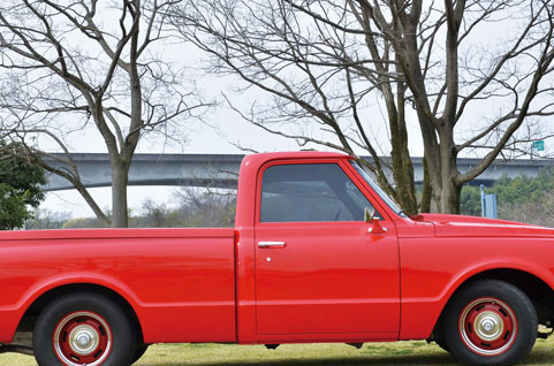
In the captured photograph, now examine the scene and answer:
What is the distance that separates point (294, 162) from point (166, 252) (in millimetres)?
1380

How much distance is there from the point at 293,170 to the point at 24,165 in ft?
64.9

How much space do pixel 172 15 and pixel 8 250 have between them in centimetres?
1005

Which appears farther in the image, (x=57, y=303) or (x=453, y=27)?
(x=453, y=27)

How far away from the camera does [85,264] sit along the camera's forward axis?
23.7 feet

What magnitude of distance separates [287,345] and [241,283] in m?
3.76

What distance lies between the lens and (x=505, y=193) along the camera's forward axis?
61.0 metres

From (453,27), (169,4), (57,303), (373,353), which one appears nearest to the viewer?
(57,303)

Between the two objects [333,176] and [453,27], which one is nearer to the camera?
[333,176]

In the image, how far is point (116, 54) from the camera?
71.5 ft

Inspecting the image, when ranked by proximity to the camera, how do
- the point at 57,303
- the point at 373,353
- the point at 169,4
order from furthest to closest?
the point at 169,4
the point at 373,353
the point at 57,303

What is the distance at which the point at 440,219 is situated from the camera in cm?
821

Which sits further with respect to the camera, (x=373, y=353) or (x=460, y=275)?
(x=373, y=353)

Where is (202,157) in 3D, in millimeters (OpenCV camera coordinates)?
(-3189, -1104, 37916)

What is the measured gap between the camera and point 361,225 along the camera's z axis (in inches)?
295

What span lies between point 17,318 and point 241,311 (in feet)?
5.96

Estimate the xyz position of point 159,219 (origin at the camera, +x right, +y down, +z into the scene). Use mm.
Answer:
(-6429, 1986, 48694)

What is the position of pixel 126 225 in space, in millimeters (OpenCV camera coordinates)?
(-3747, 1044, 22098)

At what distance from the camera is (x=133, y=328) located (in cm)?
739

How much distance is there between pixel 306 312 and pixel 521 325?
70.4 inches

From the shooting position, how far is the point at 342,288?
288 inches

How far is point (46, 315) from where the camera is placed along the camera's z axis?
283 inches

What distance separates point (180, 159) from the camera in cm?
3995
